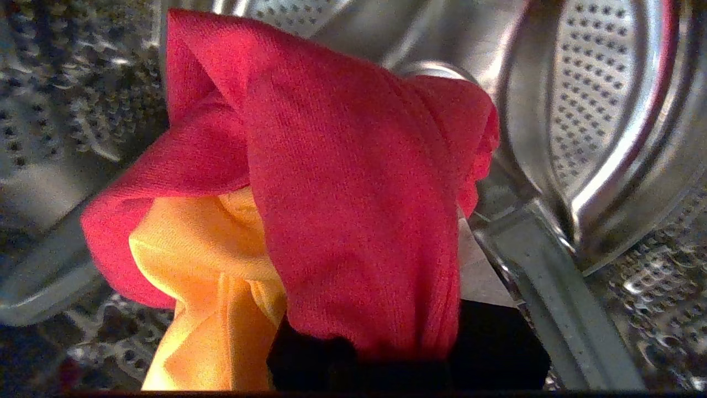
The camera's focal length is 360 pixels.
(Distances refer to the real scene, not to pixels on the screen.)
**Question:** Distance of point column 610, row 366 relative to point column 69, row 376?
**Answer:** 0.552 m

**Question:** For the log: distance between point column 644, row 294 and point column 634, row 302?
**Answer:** 0.013 m

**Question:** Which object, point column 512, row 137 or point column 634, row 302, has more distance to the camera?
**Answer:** point column 512, row 137

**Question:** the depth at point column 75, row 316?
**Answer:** 0.400 m

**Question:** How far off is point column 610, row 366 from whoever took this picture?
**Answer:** 0.357 m

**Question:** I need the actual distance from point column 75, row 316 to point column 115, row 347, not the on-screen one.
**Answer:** 0.062 m

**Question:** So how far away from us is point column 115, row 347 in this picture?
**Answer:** 0.388 m

